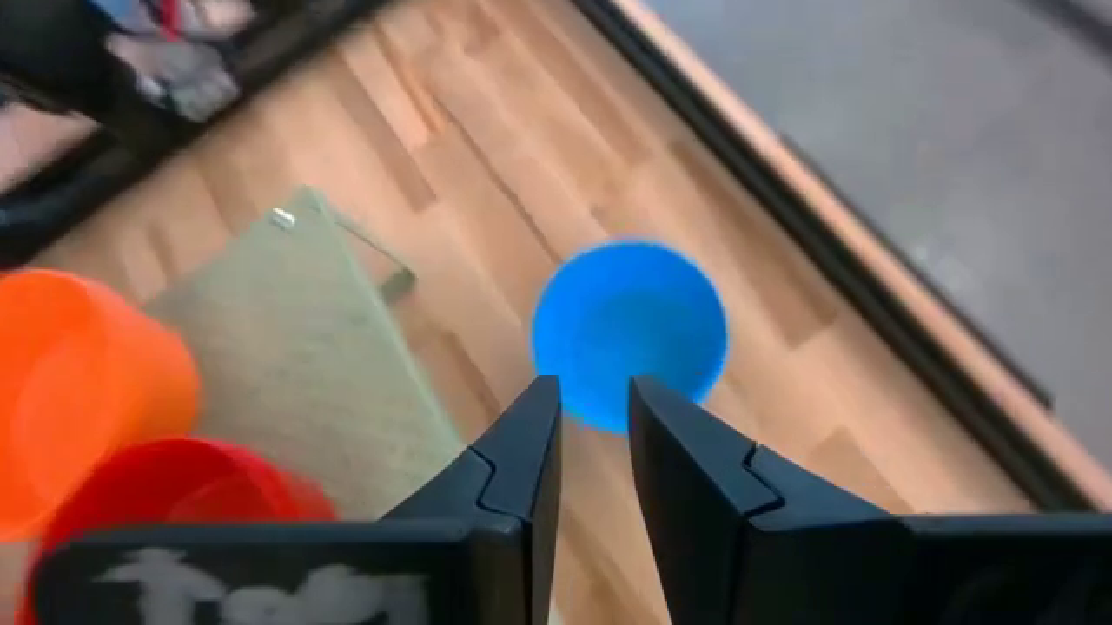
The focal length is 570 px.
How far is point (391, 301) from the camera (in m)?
0.437
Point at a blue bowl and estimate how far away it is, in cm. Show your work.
Location: (631, 315)
Edge pixels: (540, 370), (717, 294)
Span in the image = sqrt((717 - 540)**2 + (370 - 294)**2) = 193 px
Real span ~ 12.2 cm
Depth = focal length * real span / span in the image = 570 * 12.2 / 193 = 36.0 cm
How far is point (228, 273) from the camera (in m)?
0.309
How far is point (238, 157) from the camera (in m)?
0.507
